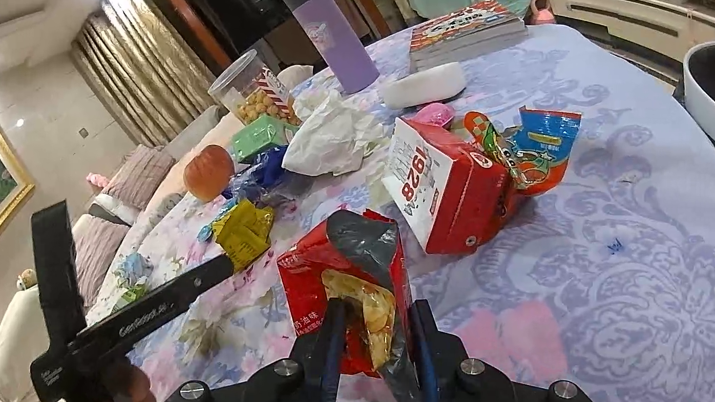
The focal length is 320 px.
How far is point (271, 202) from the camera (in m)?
0.297
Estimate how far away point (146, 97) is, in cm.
217.5
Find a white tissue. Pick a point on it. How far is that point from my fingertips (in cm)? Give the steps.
Where the fingertips would meet: pixel (377, 312), depth ≈ 12.9 cm
White tissue: pixel (338, 134), depth ≈ 25.3 cm
Ahead = object depth - fingertip depth = 25.3 - 12.9 = 12.4 cm
Right of the fingertips ≈ -3.2 cm
Down from the fingertips ≈ -11.2 cm
Straight-line distance = √(ahead² + right² + down²) = √(12.4² + (-3.2)² + (-11.2)²) = 17.0 cm
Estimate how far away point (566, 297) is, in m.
0.120
